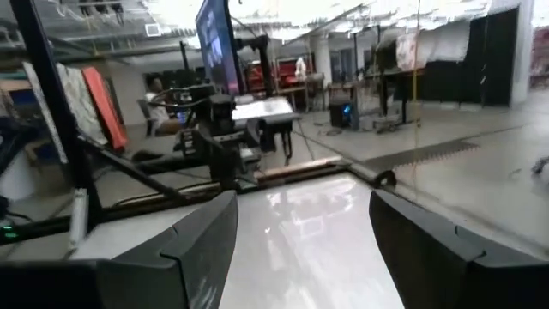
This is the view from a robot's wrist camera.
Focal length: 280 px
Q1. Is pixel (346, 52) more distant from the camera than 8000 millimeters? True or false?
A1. False

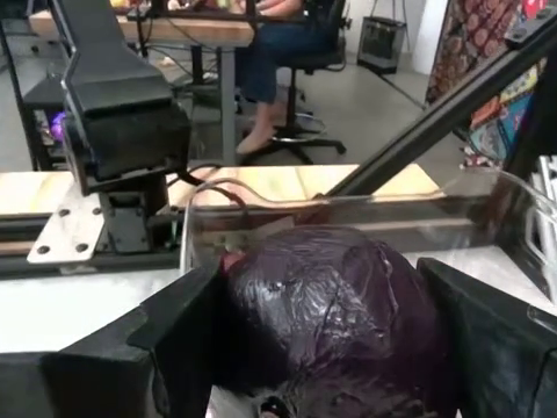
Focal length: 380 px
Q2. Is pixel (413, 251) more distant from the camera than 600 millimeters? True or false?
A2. False

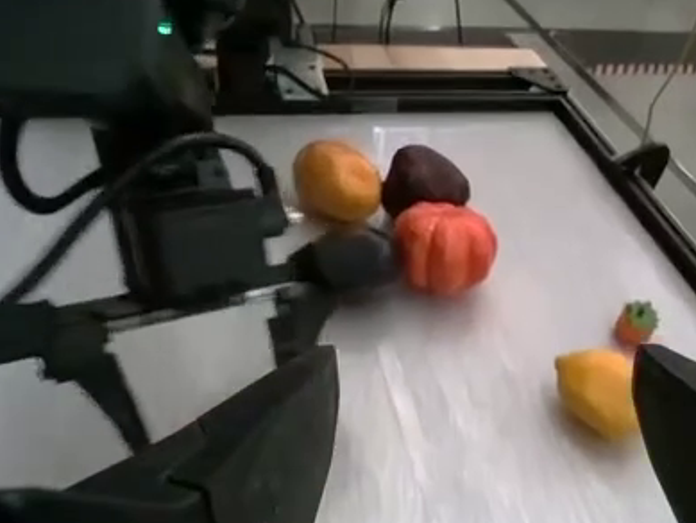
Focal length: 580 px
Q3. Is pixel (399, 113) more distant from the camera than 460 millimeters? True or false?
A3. True

